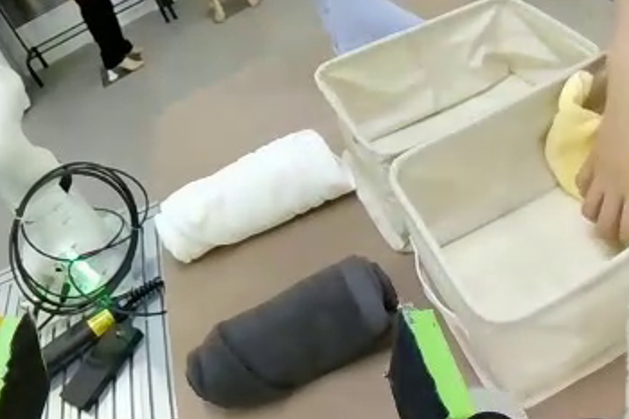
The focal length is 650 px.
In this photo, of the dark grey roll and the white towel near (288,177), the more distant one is the white towel.
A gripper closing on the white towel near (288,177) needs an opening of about 0.087 meters.
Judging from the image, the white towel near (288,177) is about 0.232 meters long.
